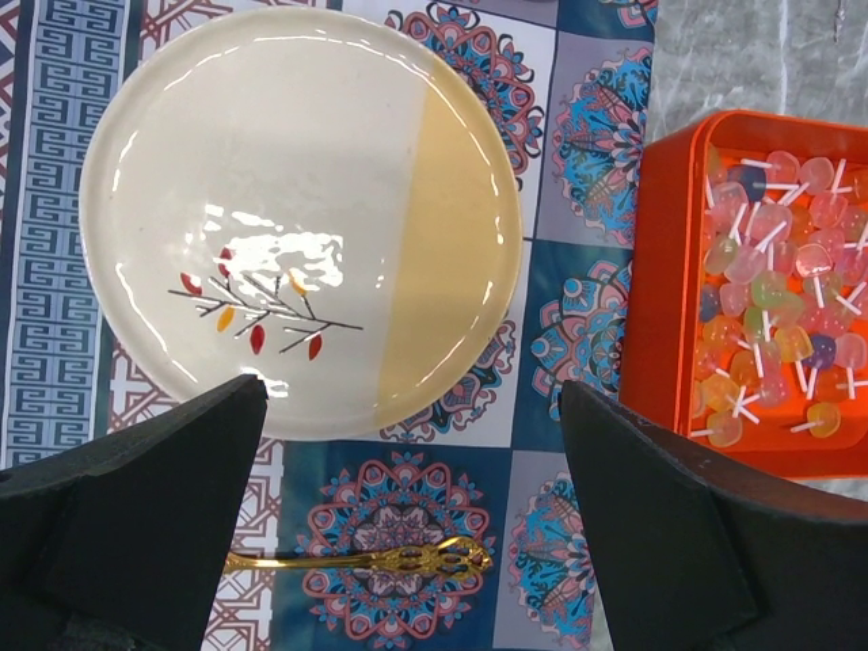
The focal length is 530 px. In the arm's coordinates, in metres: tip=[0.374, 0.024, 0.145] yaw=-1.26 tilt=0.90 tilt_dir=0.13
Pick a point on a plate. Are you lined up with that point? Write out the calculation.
Plate: pixel (303, 220)
Going straight down, the gripper lands at: (370, 363)
Gap right in the picture ≈ -0.034 m
Gap up in the picture ≈ 0.071 m
Picture right, in the arm's axes = (cos(yaw), sin(yaw)) = (cos(-1.26), sin(-1.26)) = (0.306, -0.952)
Picture up, in the arm's axes = (-sin(yaw), cos(yaw)) = (0.952, 0.306)
Move = gap right × picture right + gap up × picture up = -0.034 × (0.306, -0.952) + 0.071 × (0.952, 0.306) = (0.057, 0.054) m
New position = tip + move = (0.374, 0.024) + (0.057, 0.054) = (0.431, 0.078) m
Distance to move = √(0.057² + 0.054²) = 0.079 m
Lined up (within 0.02 m)? 0.079 ≥ 0.02, so no
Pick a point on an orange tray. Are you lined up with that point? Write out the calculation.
Orange tray: pixel (667, 265)
Going straight down, the gripper lands at: (370, 363)
Gap right in the picture ≈ 0.148 m
Gap up in the picture ≈ 0.051 m
Picture right, in the arm's axes = (cos(yaw), sin(yaw)) = (cos(-1.26), sin(-1.26)) = (0.306, -0.952)
Picture up, in the arm's axes = (-sin(yaw), cos(yaw)) = (0.952, 0.306)
Move = gap right × picture right + gap up × picture up = 0.148 × (0.306, -0.952) + 0.051 × (0.952, 0.306) = (0.094, -0.125) m
New position = tip + move = (0.374, 0.024) + (0.094, -0.125) = (0.468, -0.101) m
Distance to move = √(0.094² + (-0.125)²) = 0.156 m
Lined up (within 0.02 m)? 0.156 ≥ 0.02, so no
